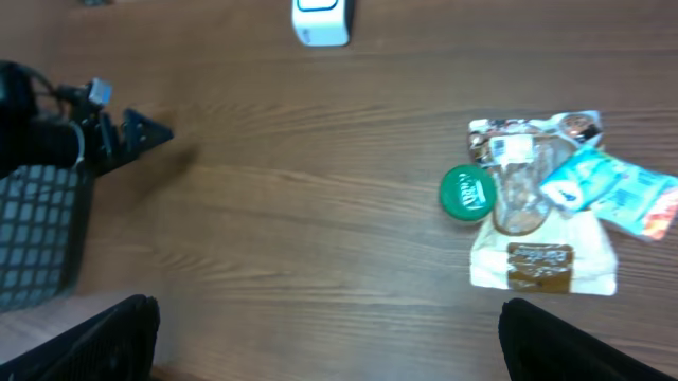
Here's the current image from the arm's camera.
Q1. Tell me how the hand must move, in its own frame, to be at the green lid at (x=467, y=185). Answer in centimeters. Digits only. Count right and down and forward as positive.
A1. 15.2, 9.1, 29.5

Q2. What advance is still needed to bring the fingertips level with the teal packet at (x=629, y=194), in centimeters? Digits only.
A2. 27.5

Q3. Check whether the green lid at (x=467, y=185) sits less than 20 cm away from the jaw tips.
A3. No

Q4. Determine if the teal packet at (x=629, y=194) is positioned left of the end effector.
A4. No

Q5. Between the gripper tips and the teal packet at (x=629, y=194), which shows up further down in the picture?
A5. The gripper tips

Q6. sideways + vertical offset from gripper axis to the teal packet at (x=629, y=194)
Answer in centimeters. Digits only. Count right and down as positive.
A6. 32.7, 9.2

